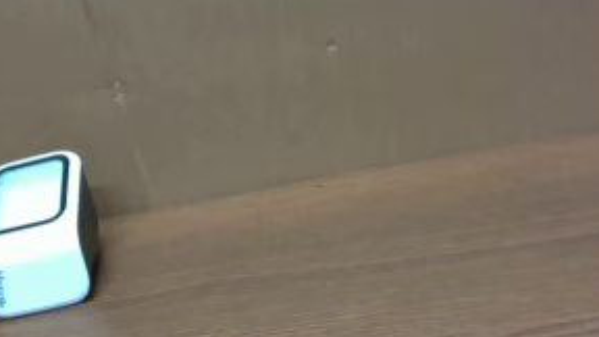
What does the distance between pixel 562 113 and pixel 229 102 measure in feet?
0.930

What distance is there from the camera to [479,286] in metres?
0.437

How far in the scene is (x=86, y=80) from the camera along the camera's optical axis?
1.969ft

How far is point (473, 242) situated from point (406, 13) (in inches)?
8.12

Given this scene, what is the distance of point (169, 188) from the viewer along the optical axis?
640 millimetres

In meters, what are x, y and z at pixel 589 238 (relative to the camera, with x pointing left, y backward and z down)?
(-0.184, -0.467, 0.046)

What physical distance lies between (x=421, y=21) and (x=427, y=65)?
1.46 inches

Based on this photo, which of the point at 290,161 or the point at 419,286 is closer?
the point at 419,286

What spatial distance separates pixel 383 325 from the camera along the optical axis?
41.6 centimetres

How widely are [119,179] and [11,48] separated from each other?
0.155m

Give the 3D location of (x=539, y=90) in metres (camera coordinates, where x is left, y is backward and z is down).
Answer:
(-0.198, -0.613, -0.063)

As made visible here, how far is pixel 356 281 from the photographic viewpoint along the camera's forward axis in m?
0.465

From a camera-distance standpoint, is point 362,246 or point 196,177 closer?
point 362,246

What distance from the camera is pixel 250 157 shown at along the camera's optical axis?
2.066 feet

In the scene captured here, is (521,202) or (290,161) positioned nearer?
(521,202)

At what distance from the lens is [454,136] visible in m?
0.626

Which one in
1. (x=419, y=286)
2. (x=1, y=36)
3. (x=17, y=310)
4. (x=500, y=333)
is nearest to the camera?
(x=500, y=333)

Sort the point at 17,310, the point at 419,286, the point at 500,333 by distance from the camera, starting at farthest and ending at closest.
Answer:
the point at 17,310 → the point at 419,286 → the point at 500,333

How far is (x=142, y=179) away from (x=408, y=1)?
0.927ft

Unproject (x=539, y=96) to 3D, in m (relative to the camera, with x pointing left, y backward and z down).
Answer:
(-0.199, -0.616, -0.059)

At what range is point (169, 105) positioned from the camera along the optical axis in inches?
24.06

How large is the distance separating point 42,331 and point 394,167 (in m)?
0.338

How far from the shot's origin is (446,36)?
59.5 centimetres
